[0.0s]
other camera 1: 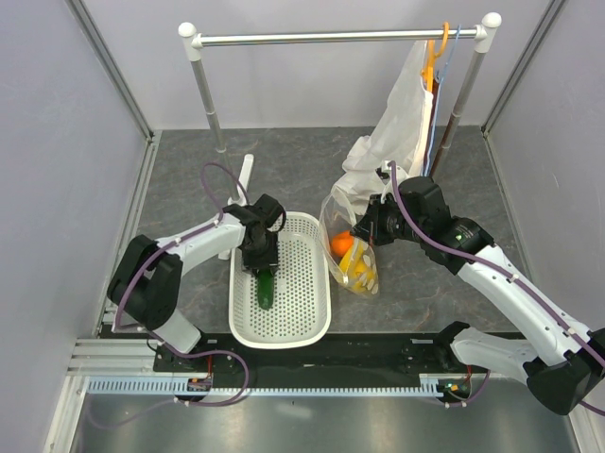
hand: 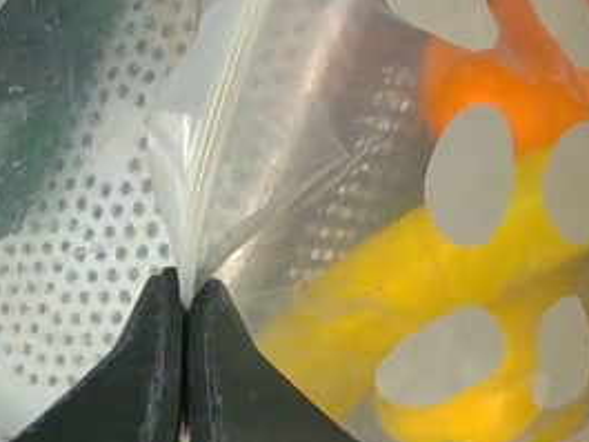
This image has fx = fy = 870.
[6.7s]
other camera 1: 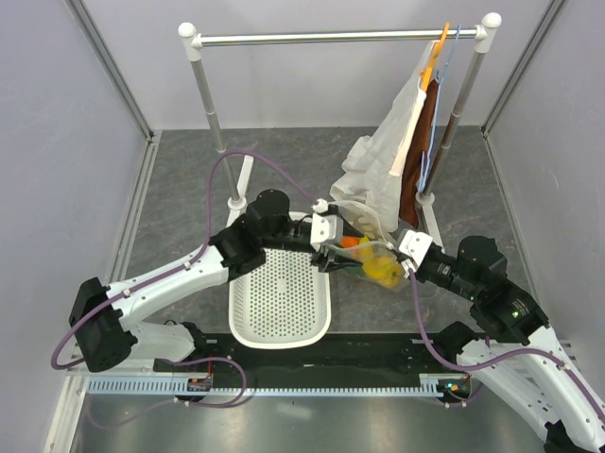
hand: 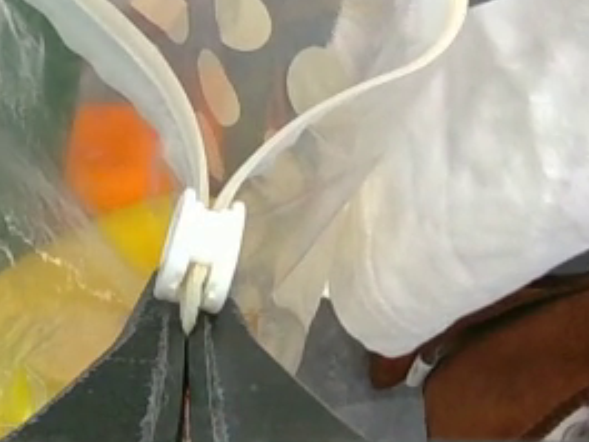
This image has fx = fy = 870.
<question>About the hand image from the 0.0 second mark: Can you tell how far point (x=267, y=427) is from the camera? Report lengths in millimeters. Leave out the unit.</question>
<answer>85</answer>
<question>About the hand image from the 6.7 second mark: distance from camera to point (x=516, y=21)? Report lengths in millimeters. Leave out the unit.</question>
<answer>199</answer>
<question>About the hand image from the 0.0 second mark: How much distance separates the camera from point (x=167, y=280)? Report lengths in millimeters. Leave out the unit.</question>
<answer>138</answer>
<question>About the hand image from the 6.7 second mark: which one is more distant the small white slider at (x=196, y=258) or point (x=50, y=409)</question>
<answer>small white slider at (x=196, y=258)</answer>
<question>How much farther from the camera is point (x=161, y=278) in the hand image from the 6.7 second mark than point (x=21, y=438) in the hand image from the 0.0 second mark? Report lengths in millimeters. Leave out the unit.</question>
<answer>37</answer>
